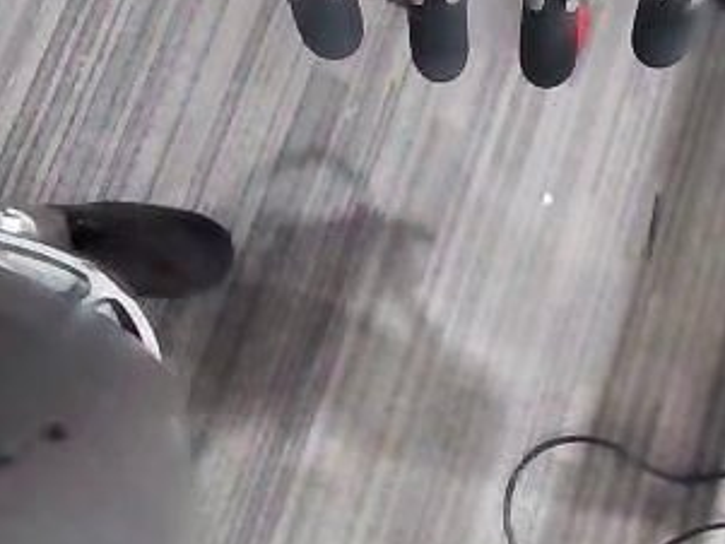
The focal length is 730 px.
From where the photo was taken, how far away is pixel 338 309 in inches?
24.86

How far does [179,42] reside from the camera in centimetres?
60.9

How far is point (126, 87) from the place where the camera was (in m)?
0.60

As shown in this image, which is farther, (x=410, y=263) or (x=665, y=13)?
(x=410, y=263)

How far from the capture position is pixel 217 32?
0.61 metres

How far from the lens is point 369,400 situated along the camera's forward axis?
63.5 cm

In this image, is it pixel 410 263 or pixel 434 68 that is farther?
pixel 410 263

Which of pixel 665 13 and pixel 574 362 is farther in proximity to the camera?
pixel 574 362

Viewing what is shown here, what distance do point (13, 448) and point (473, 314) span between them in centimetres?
51.0

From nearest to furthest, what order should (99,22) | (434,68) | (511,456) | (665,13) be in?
(665,13)
(434,68)
(99,22)
(511,456)

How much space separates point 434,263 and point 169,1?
0.29m

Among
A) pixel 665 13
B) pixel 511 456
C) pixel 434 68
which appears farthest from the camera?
pixel 511 456

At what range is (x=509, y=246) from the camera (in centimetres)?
65.8

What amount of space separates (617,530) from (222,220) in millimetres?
457

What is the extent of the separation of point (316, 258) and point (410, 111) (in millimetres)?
152

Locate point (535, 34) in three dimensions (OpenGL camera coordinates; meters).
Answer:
(0.040, 0.056, -0.166)

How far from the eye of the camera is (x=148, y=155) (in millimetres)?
604

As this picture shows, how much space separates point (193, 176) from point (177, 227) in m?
0.05

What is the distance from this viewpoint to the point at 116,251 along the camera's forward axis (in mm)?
562

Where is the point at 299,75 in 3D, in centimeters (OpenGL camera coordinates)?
(-4.9, 16.3, -62.6)

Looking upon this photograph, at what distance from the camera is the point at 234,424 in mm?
617

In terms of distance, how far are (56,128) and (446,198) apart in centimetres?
30.0

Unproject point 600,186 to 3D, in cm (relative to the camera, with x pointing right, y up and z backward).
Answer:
(22.9, 8.3, -67.5)
